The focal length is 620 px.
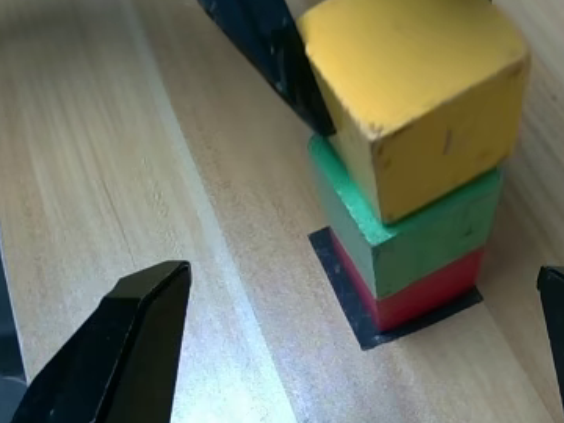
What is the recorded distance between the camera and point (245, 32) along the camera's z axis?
14.5cm

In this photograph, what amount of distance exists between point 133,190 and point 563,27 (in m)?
0.214

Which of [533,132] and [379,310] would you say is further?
[533,132]

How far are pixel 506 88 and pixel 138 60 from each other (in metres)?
0.228

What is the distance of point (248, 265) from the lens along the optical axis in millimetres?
256

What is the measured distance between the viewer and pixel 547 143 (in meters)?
0.260

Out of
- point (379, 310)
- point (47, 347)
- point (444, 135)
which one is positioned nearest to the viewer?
point (444, 135)

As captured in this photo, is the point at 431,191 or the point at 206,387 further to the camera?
the point at 206,387

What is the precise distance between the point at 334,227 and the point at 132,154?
12.5 centimetres

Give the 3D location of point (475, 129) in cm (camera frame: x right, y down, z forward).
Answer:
(4.6, -1.9, 14.5)

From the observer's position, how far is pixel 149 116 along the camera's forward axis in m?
0.305

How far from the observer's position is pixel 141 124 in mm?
303

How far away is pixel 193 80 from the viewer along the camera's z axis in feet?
1.022

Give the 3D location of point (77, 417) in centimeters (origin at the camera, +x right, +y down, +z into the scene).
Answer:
(-2.7, 2.7, 8.0)

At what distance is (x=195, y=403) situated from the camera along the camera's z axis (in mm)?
230

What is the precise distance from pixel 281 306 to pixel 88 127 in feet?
0.449

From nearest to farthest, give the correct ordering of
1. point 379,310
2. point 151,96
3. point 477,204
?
1. point 477,204
2. point 379,310
3. point 151,96

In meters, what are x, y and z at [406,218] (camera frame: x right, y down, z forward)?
(0.034, 0.002, 0.167)

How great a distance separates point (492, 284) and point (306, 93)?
0.125 meters

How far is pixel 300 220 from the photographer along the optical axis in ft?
0.864

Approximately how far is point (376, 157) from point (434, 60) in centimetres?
2.5

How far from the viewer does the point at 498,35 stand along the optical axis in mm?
137

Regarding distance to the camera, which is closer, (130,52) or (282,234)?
(282,234)
